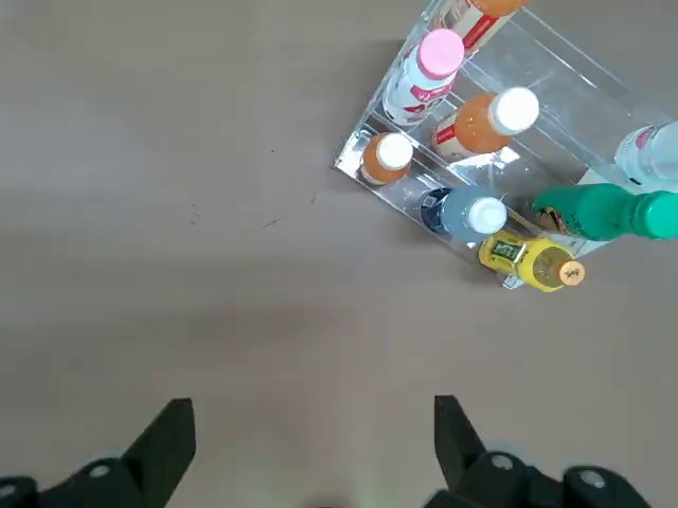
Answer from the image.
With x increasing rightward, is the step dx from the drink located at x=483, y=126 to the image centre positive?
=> no
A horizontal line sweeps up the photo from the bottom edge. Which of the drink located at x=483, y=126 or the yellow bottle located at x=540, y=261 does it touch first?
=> the yellow bottle
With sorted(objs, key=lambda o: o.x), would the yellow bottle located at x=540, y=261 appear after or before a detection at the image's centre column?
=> after
